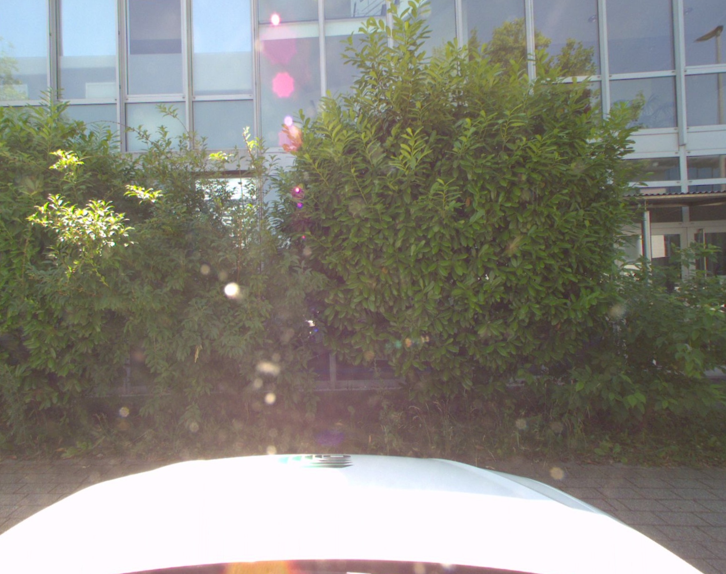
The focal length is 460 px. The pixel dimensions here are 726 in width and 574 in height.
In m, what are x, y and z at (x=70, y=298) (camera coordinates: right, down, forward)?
(-2.11, 0.09, 3.06)

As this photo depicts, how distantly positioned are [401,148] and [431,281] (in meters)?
1.10

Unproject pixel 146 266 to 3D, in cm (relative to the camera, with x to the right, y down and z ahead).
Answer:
(-174, -16, 347)

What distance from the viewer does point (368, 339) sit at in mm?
4177

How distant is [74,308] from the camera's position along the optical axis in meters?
3.78

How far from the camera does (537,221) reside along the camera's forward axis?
13.1 feet

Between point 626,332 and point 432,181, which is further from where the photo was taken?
point 626,332

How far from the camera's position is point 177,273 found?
11.8 ft

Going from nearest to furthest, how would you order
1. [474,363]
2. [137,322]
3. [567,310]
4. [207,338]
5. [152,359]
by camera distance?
[207,338] → [152,359] → [567,310] → [137,322] → [474,363]

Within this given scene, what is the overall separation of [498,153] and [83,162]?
136 inches

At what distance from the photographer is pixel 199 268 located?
147 inches

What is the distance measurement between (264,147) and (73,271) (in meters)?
1.73

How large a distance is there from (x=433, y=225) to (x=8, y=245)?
351 centimetres

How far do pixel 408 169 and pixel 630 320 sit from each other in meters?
2.69

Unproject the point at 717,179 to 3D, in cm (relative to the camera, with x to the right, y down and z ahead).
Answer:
(586, -178, 842)

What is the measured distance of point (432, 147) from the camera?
405 centimetres

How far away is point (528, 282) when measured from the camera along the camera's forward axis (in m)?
3.94

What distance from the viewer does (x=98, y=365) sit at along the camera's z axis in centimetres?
385

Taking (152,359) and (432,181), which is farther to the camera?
(152,359)

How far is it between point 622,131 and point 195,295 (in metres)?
4.02

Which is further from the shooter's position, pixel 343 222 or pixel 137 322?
pixel 137 322

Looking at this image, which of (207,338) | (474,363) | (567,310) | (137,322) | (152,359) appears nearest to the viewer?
(207,338)

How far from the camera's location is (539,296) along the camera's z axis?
4.14m
